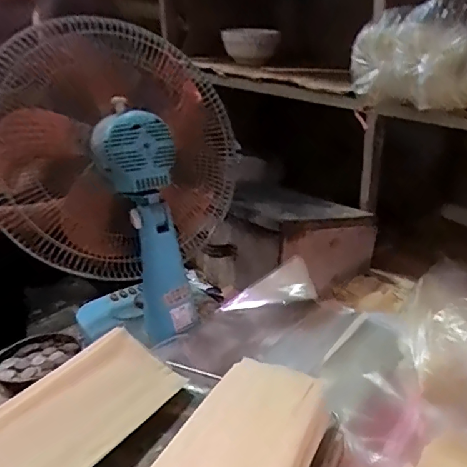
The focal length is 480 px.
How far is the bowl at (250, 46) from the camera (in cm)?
128.0
